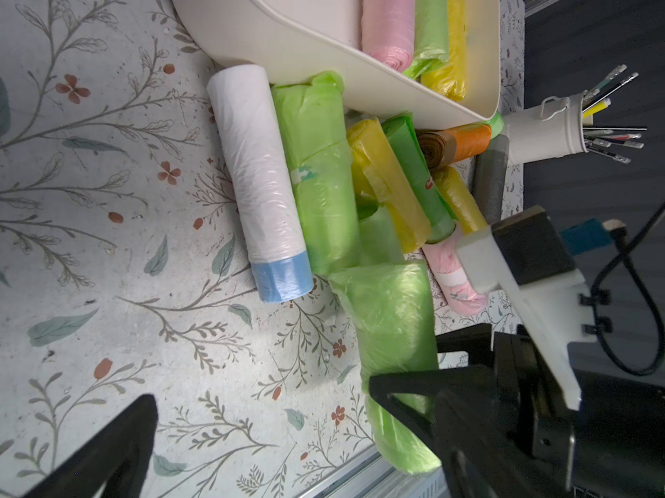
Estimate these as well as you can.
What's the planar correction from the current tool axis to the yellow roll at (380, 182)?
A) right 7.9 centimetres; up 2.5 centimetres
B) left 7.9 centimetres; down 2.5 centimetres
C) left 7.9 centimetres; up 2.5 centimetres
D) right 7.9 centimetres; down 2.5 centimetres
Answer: A
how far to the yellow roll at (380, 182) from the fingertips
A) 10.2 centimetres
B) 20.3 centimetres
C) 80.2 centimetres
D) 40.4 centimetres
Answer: B
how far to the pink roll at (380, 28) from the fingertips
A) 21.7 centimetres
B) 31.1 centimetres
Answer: B
